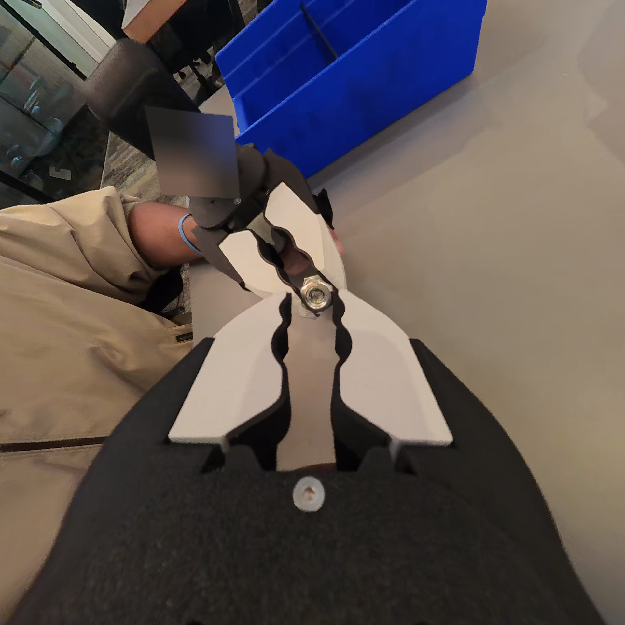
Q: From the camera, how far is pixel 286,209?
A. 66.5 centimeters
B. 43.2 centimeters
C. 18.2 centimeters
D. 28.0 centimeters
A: C.
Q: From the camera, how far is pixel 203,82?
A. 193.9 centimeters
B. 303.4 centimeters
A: A.
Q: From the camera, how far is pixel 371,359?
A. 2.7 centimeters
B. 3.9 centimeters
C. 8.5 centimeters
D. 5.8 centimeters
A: C.
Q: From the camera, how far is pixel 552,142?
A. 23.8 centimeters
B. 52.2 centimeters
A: A.
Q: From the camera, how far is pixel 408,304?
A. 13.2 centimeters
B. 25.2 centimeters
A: B.
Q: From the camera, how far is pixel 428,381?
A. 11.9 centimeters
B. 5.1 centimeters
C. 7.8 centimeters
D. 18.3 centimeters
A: C.
